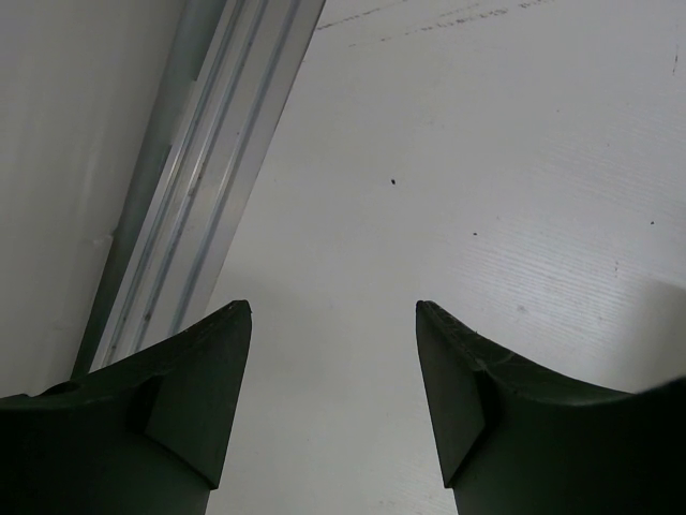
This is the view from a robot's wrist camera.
### How far off is the aluminium rail seen at (204, 161) from whoever took this picture?
399 mm

### Which sits further from the lens, the spot at (214, 274) or the spot at (164, 474)?
the spot at (214, 274)

### From this vantage point, how far off is the spot at (459, 199)?
350 mm

### In this picture, how far from the camera is the spot at (152, 156)?
436 mm

